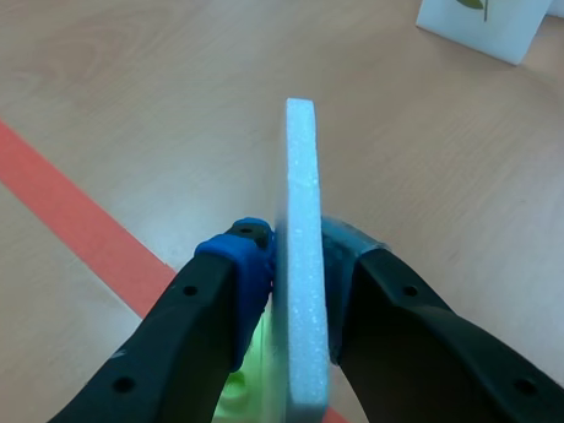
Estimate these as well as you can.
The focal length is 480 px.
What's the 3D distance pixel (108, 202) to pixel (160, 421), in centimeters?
14.3 centimeters

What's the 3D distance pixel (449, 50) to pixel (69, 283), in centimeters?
23.2 centimeters

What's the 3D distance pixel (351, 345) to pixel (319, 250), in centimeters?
2.4 centimeters

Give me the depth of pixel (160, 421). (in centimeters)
6.1 centimeters

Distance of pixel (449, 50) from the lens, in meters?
0.275 meters

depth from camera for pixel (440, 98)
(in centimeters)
24.8 centimeters

